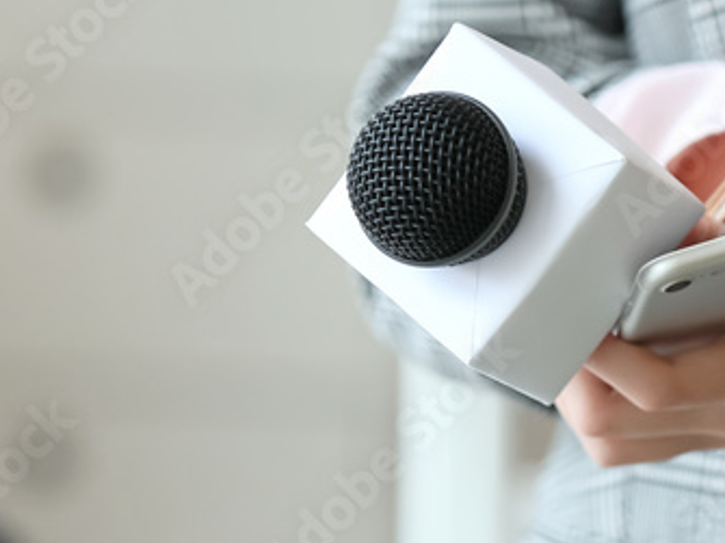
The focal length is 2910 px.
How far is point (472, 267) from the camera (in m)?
0.668
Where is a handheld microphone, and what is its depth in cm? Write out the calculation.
Pixel: (505, 210)
Opposite edges: (375, 115), (622, 306)
Size in pixels = sqrt((622 - 375)^2 + (306 - 115)^2) = 312 px
True size ≈ 7.1 cm
Distance = focal length * true size / size in pixels = 2910 * 7.1 / 312 = 66.2 cm
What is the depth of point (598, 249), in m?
0.664
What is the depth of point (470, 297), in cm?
66.8
